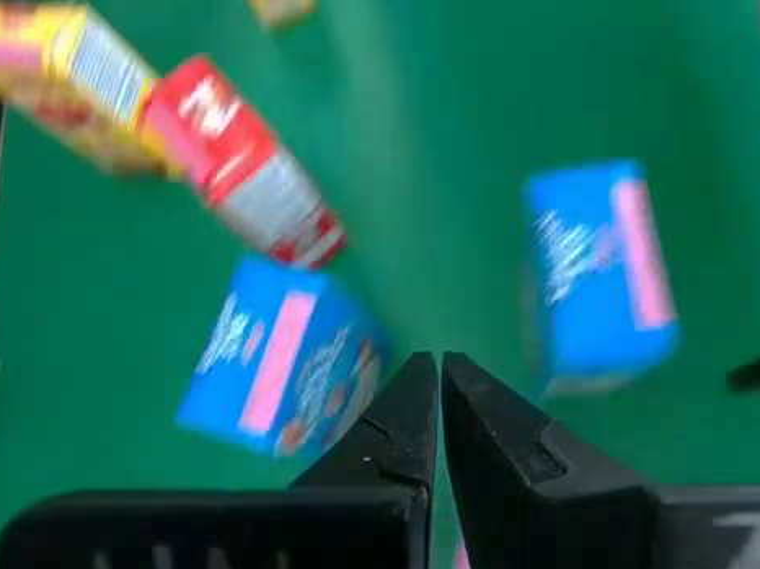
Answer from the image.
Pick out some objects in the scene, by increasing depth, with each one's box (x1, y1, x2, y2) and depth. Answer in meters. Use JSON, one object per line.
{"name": "blue box", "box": [525, 161, 678, 395], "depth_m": 0.180}
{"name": "blue box", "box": [176, 254, 385, 457], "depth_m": 0.202}
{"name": "red and white can", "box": [145, 55, 346, 267], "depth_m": 0.232}

